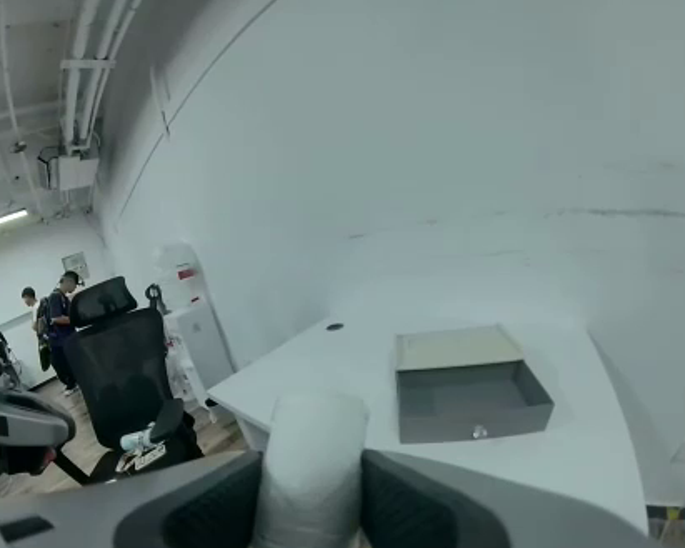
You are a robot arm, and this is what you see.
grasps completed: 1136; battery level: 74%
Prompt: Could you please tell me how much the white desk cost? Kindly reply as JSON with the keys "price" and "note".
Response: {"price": null, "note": "The price of the desk can't be told from the photo."}

Prompt: How far is it from the white wrapped roll at (310,482) over to the spot at pixel (95,179)? Tell me briefly.
Response: 4.364 m or so.

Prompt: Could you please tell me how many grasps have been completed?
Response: 1136 grasps have been completed.

Prompt: For the log: distance between the spot at pixel (507,135) and the spot at pixel (254,259)? Tell me briefly.
Response: Looks like 1.105 m.

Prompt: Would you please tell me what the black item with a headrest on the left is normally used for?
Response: It is an office chair, which is normally used for sitting on, often while working at a desk.

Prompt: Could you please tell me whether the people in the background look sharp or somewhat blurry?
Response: The people in the background look somewhat blurry.

